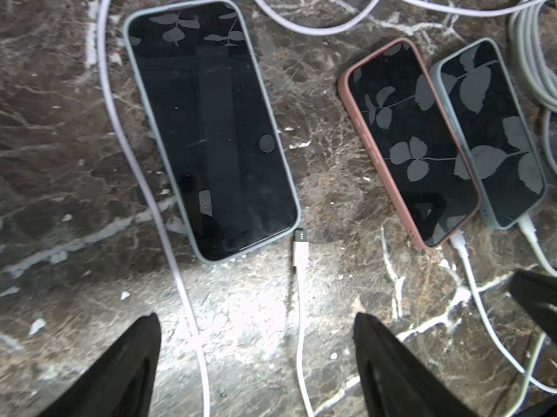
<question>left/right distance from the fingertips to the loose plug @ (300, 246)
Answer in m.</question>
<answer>0.031 to the right</answer>
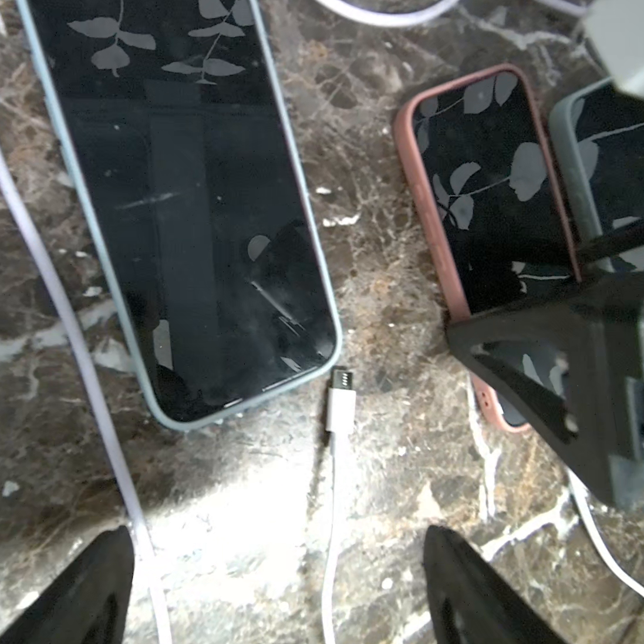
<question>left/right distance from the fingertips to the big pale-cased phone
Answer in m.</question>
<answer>0.030 to the left</answer>
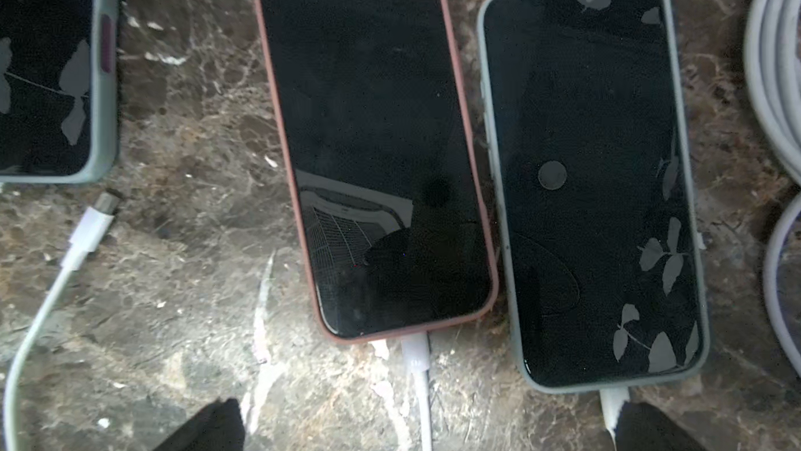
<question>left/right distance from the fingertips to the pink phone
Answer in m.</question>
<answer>0.021 to the left</answer>
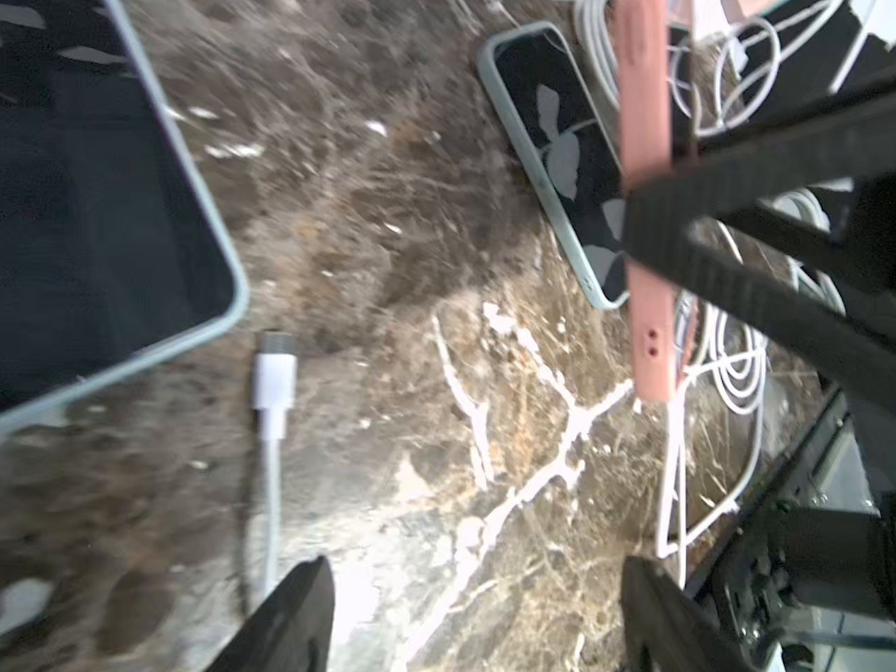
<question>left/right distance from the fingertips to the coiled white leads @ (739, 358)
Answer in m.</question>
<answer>0.202 to the right</answer>
